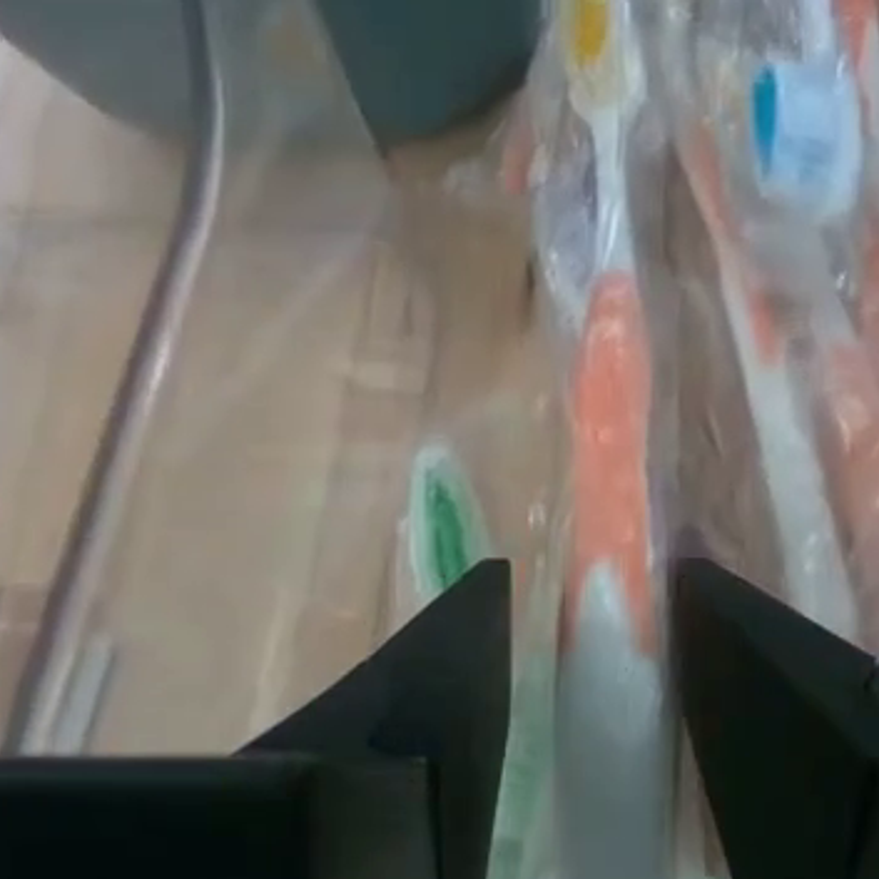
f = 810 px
Looking through the gripper camera, what's the vertical distance between the gripper's aim line and the orange toothbrush at pixel (606,461) in mm?
up: 18
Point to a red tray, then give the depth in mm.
not found
